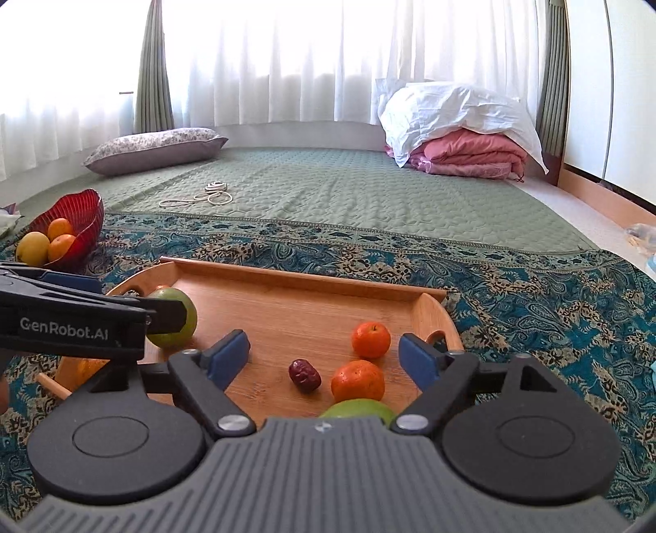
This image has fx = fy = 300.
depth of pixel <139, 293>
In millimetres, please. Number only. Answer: 322
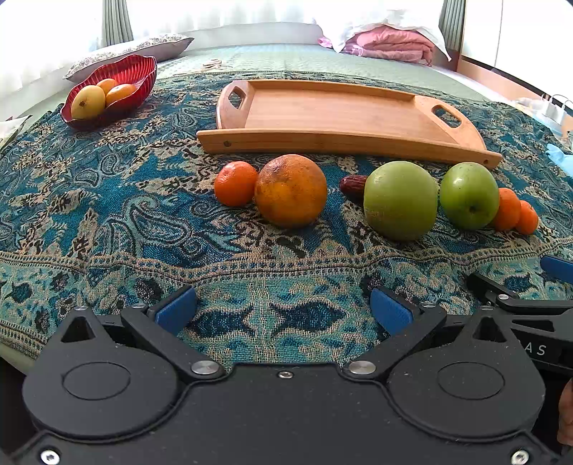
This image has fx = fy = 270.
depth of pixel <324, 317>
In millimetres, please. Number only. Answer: 137
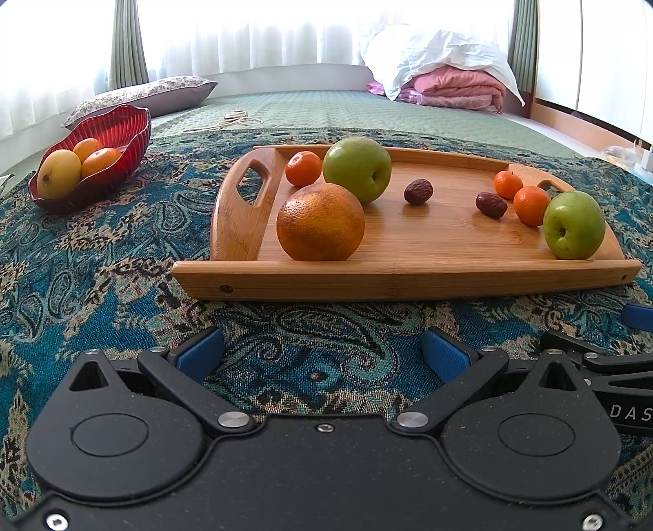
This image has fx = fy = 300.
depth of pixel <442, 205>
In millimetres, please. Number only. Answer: 269
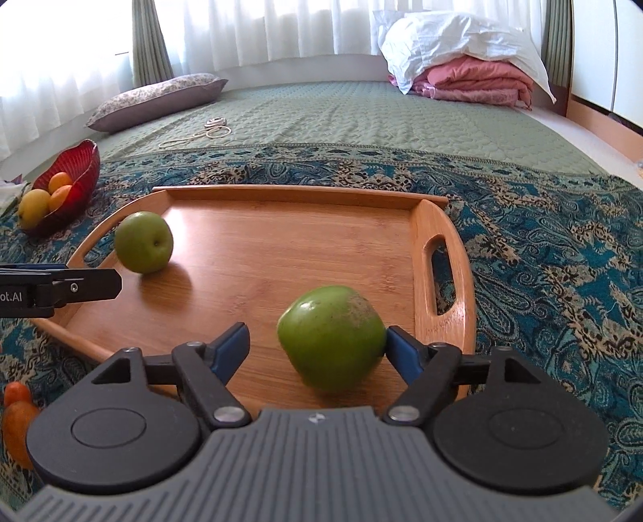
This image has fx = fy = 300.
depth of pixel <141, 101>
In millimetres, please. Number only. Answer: 1012
